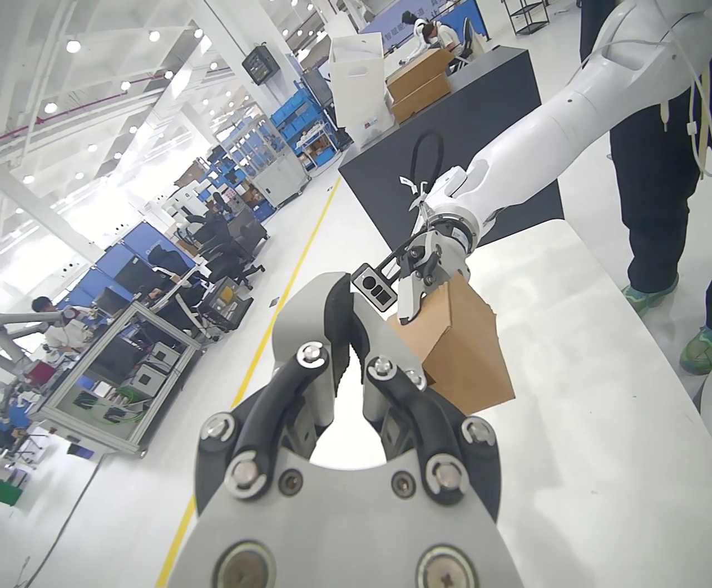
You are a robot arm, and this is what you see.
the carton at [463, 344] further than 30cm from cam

no

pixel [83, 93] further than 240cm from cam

yes

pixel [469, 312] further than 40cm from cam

no

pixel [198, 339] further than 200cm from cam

yes

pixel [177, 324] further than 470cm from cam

no

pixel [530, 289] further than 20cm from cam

yes

